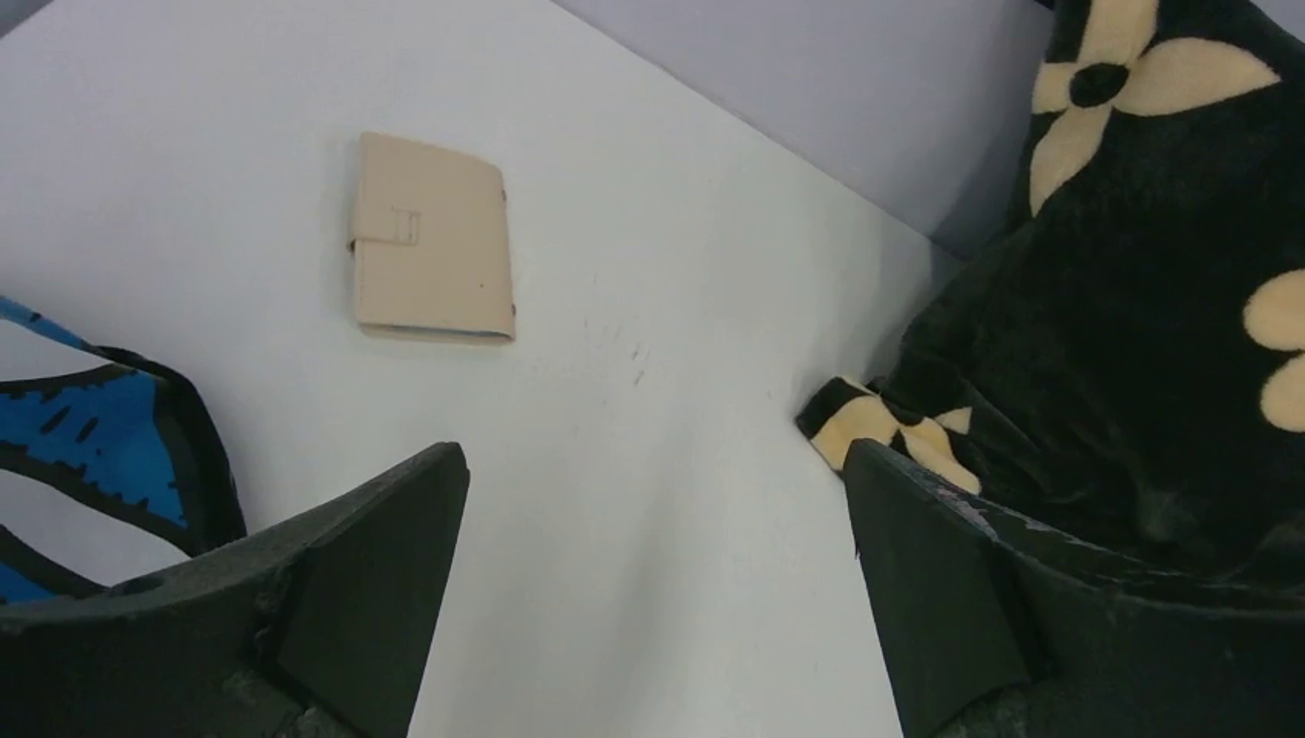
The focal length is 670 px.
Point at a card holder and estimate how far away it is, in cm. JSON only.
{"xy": [431, 257], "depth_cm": 32.8}
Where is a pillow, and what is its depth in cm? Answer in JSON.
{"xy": [1139, 308], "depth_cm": 37.5}
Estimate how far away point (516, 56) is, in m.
0.438
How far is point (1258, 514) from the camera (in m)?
0.375
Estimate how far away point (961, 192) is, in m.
0.516
